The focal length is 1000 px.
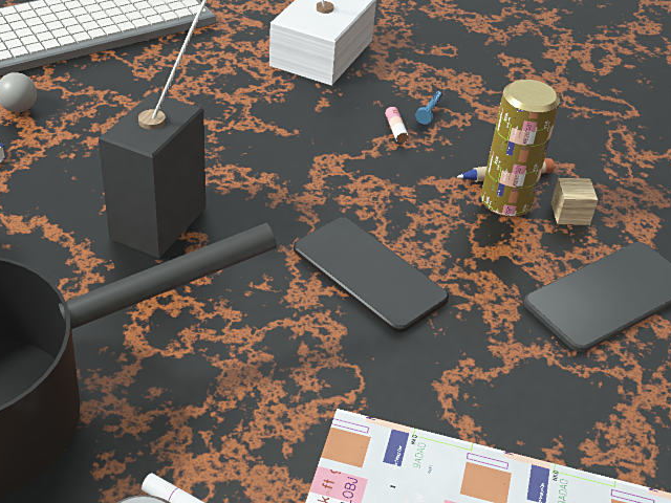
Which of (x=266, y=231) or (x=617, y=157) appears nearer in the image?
(x=266, y=231)

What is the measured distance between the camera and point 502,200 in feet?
3.27

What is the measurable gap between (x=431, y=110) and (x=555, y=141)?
0.464 feet

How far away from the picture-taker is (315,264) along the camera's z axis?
93.1 cm

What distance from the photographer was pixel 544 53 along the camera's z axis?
4.120ft

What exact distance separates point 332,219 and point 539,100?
0.23 metres

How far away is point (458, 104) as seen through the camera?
115.9 centimetres

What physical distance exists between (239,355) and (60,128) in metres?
0.38

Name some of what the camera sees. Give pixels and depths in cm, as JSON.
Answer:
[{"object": "phone", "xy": [371, 274], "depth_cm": 92.5}, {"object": "block", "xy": [574, 201], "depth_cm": 99.0}, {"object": "keyboard", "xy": [64, 30], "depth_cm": 118.8}, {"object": "bolt", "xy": [427, 111], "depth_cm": 111.1}]

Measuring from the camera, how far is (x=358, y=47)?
1208 millimetres

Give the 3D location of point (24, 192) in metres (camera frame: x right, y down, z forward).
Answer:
(-0.310, -0.059, 0.990)

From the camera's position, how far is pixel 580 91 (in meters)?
1.20

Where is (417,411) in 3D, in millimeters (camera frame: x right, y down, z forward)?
(67, 131, 820)

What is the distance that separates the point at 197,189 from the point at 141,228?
2.88 inches

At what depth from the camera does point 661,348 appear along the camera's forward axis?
89.2 centimetres

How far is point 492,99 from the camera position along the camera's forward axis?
3.844ft
